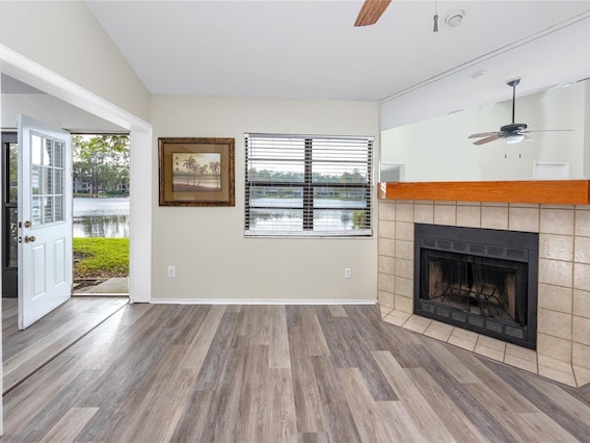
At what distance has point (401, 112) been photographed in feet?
11.4

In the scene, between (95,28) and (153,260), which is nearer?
(95,28)

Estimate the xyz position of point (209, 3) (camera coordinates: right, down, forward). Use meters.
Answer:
(-0.63, -1.60, 2.39)

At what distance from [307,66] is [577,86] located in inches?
82.3

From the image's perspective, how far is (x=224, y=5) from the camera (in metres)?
2.40

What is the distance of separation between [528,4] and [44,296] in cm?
481

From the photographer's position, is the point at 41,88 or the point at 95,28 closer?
the point at 41,88

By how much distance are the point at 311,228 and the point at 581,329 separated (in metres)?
2.51

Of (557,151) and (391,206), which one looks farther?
(391,206)

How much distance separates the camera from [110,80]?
282cm

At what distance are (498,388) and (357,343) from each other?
1.04 m

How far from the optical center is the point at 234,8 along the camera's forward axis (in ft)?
7.96

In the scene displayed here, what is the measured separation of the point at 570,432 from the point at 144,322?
3.30 metres

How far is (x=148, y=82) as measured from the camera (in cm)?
345

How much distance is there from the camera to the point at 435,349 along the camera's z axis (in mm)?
2678

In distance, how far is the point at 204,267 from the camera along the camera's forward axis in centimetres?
377

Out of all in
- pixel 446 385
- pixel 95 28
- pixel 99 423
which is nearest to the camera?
pixel 99 423

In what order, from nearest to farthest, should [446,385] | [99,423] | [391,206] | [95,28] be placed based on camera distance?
[99,423] < [446,385] < [95,28] < [391,206]

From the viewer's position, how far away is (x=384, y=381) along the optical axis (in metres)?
2.19

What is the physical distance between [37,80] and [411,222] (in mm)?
3289

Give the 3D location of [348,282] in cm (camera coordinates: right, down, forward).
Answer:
(63, 72, 381)

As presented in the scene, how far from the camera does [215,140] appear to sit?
3701 millimetres

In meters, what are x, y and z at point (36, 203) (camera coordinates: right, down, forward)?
(-2.54, -0.18, 3.21)
